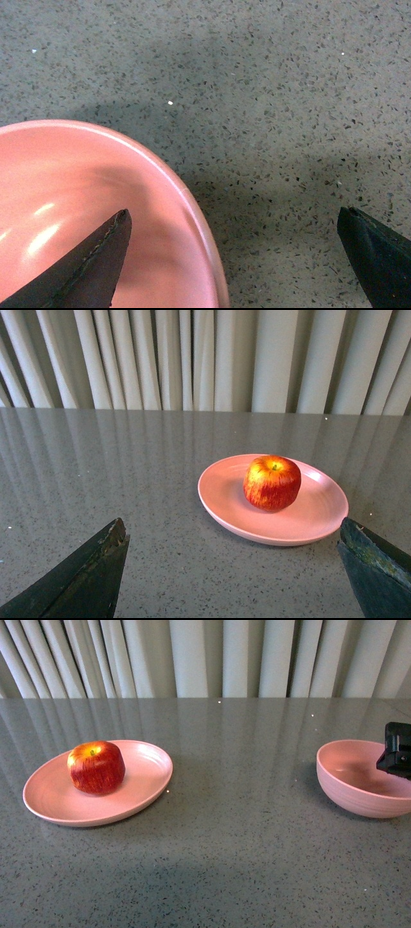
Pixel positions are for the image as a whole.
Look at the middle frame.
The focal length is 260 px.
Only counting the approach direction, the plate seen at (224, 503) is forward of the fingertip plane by 20.5 cm.
